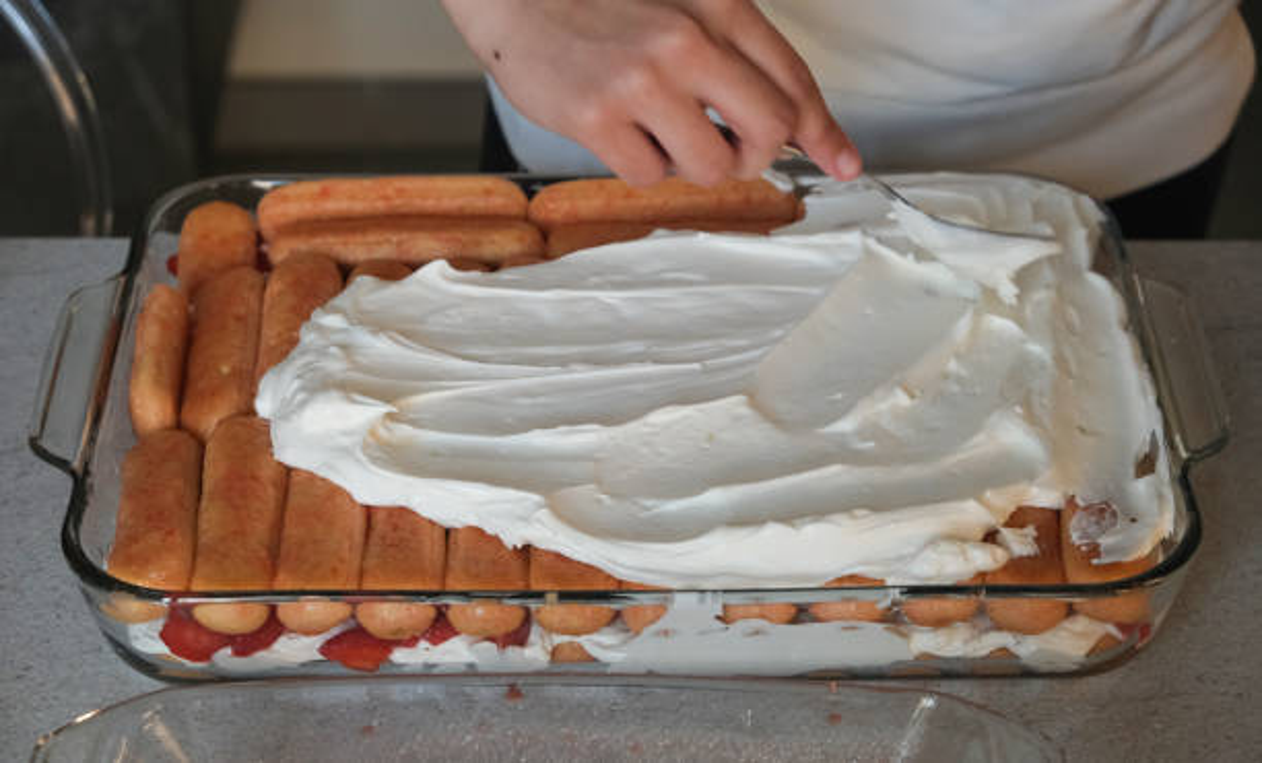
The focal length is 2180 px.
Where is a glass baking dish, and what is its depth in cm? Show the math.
Location: (691, 613)
Opposite edges: (31, 440), (1186, 572)
Apparent size = sqrt((1186 - 31)**2 + (572 - 440)**2) = 1163 px
Actual size ~ 36.3 cm
Distance = focal length * actual size / apparent size = 2180 * 36.3 / 1163 = 68.0 cm
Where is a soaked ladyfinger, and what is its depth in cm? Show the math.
Location: (388, 198)
Opposite edges: (258, 207), (524, 194)
Apparent size = sqrt((524 - 258)**2 + (207 - 194)**2) = 266 px
Actual size ~ 9.6 cm
Distance = focal length * actual size / apparent size = 2180 * 9.6 / 266 = 78.7 cm
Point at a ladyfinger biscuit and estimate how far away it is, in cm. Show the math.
Location: (660, 203)
Opposite edges: (530, 203), (796, 201)
Apparent size = sqrt((796 - 530)**2 + (203 - 201)**2) = 266 px
Actual size ~ 9.7 cm
Distance = focal length * actual size / apparent size = 2180 * 9.7 / 266 = 79.5 cm
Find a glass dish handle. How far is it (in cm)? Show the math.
Location: (75, 374)
Opposite edges: (50, 462), (104, 281)
Apparent size = sqrt((104 - 50)**2 + (462 - 281)**2) = 189 px
Actual size ~ 6.3 cm
Distance = focal length * actual size / apparent size = 2180 * 6.3 / 189 = 72.7 cm
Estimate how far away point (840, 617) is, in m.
0.658
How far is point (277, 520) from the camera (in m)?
0.684
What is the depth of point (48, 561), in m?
0.721
